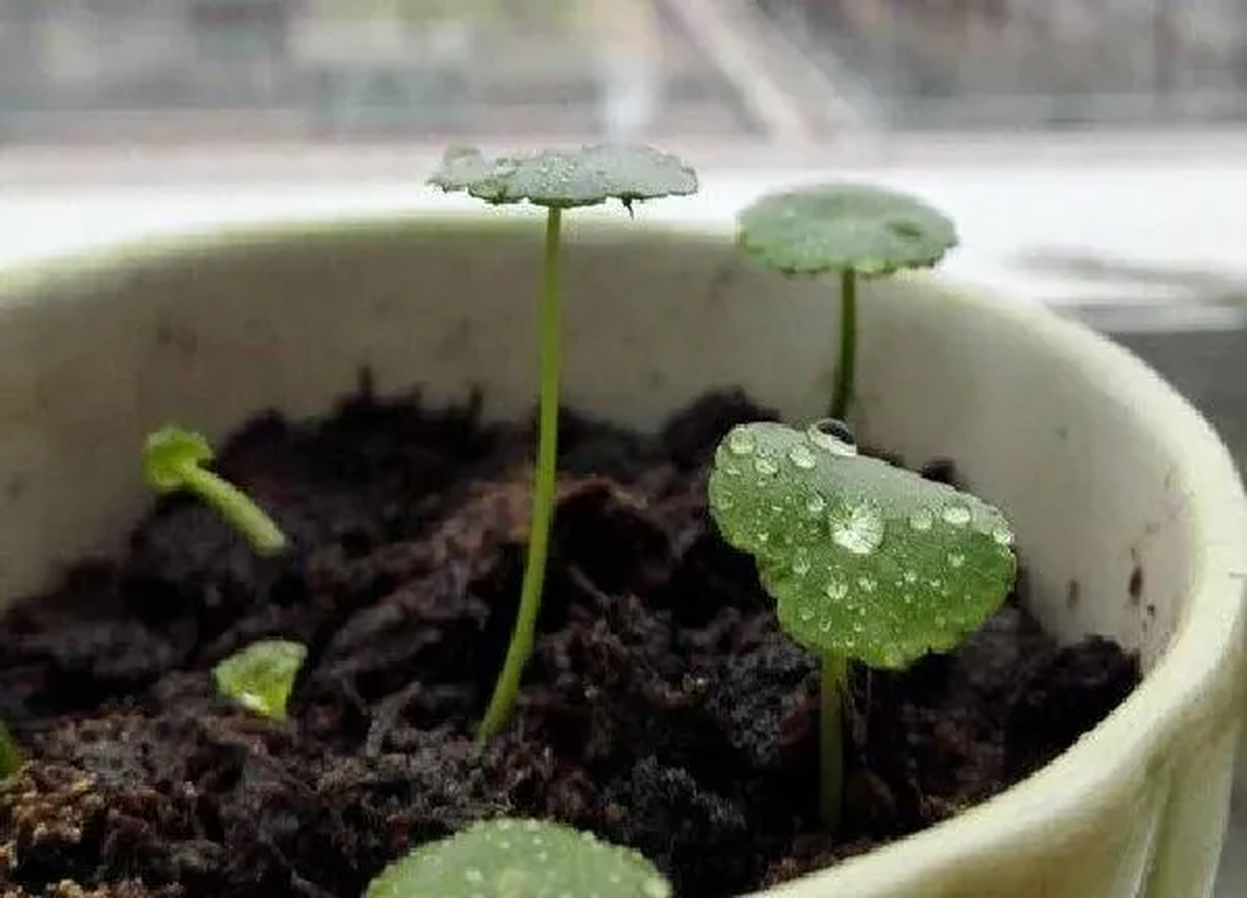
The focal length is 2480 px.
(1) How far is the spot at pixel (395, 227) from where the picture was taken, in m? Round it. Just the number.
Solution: 0.21
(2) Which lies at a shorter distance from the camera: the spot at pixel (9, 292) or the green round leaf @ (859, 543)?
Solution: green round leaf @ (859, 543)
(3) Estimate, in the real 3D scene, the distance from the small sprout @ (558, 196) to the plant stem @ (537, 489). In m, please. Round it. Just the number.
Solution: 0.03
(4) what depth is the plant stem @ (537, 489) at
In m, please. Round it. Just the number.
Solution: 0.17
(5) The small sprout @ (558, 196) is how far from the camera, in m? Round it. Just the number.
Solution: 0.16
